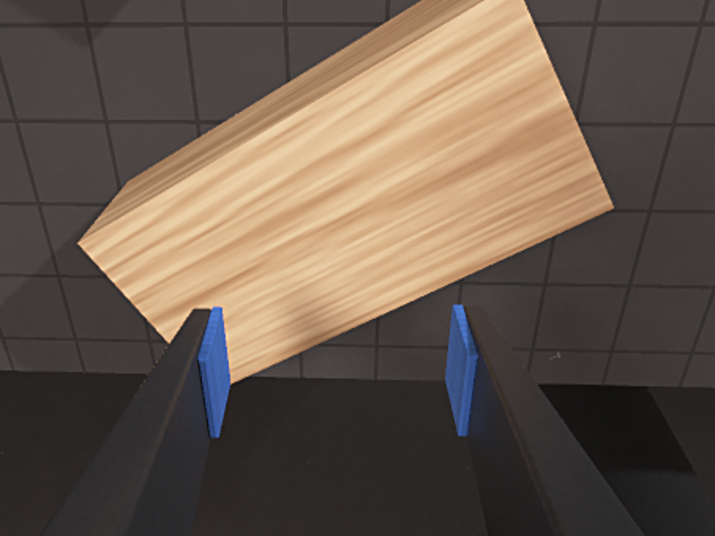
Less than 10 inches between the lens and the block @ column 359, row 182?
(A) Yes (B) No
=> A
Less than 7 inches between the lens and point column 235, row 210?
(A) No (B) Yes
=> B
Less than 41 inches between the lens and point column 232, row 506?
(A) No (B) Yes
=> A
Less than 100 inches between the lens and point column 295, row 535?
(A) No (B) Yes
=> B
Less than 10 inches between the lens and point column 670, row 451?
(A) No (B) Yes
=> A
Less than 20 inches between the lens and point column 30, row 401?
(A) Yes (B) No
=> B
